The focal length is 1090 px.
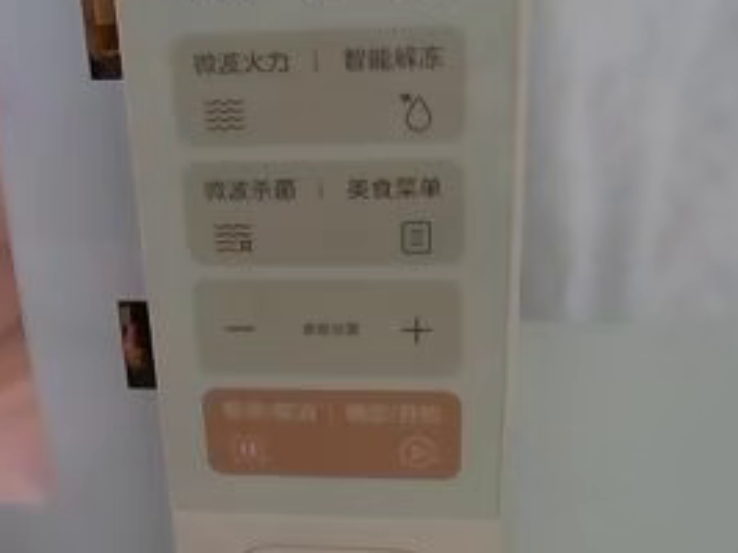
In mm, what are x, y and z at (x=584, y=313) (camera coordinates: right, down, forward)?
(113, 20, 585)

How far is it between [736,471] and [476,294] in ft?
0.66

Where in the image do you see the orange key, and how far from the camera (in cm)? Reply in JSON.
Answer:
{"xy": [333, 435], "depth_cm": 24.6}

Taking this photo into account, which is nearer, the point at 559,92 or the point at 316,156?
the point at 316,156

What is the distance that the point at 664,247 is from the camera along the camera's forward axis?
569 mm

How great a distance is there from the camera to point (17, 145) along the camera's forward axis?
0.23 metres

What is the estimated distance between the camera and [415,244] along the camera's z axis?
22.8 centimetres

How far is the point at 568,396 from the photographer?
1.449ft

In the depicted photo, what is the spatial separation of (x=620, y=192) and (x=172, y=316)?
367 mm

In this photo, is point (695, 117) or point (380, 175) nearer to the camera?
point (380, 175)

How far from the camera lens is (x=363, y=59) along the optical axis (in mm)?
216

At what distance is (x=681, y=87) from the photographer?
1.775ft

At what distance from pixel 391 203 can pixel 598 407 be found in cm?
23.5

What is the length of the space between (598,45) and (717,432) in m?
0.21

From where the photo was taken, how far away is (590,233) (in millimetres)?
569

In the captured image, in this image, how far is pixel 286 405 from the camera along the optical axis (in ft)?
0.80

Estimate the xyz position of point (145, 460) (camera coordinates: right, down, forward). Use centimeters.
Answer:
(-5.4, 4.4, 25.5)

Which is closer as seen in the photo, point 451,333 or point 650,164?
point 451,333
